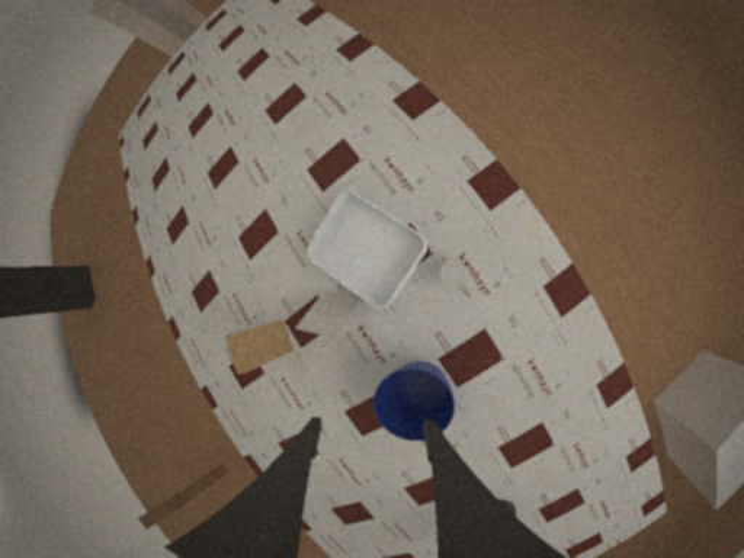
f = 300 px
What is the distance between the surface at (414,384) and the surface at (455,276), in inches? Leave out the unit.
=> 6.9
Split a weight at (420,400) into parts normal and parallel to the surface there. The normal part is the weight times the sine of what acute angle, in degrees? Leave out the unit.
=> 90
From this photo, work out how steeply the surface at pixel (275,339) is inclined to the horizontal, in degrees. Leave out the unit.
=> 90
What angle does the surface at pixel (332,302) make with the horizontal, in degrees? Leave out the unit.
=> 60
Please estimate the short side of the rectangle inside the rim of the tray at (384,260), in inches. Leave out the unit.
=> 4.6
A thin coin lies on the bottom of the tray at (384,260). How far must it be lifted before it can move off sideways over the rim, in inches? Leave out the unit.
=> 0.9
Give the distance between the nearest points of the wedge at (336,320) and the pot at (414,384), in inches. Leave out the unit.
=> 3.2
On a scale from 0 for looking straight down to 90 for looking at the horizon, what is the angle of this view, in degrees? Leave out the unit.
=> 17
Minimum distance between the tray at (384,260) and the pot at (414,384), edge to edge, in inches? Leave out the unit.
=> 3.4
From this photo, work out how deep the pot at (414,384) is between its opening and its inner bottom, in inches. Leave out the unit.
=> 2.7
